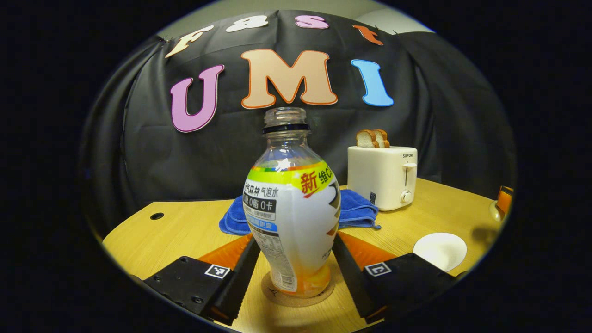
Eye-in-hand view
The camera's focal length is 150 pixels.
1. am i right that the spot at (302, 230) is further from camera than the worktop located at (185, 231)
no
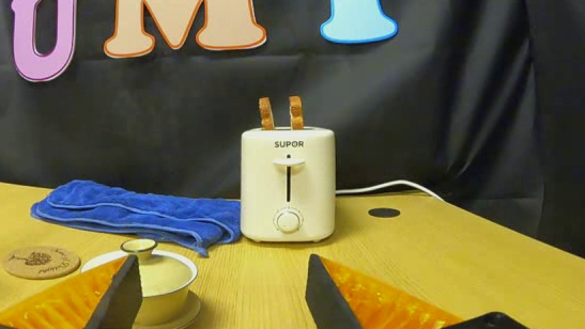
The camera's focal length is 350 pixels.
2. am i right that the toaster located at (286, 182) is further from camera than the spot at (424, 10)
no
